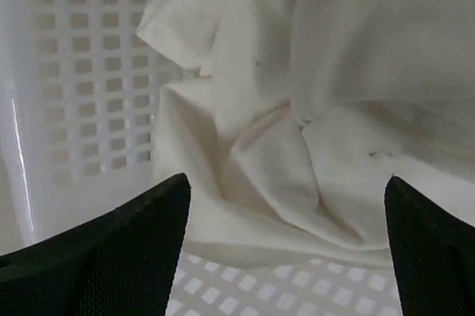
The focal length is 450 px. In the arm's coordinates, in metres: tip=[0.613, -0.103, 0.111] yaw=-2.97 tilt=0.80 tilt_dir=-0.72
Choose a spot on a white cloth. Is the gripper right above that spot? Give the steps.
White cloth: pixel (387, 21)
Spot straight below the gripper: (323, 166)
Gap right in the picture ≈ 0.022 m
Gap up in the picture ≈ 0.053 m
Picture right, in the arm's axes = (cos(yaw), sin(yaw)) = (cos(-2.97), sin(-2.97)) = (-0.985, -0.171)
Picture up, in the arm's axes = (-sin(yaw), cos(yaw)) = (0.171, -0.985)
Move = gap right * picture right + gap up * picture up = 0.022 * (-0.985, -0.171) + 0.053 * (0.171, -0.985) = (-0.013, -0.056) m
New position = tip + move = (0.613, -0.103) + (-0.013, -0.056) = (0.600, -0.159) m
Length of the move = sqrt((-0.013)^2 + (-0.056)^2) = 0.057 m
Lined up (within 0.02 m)? 0.057 >= 0.02, so no
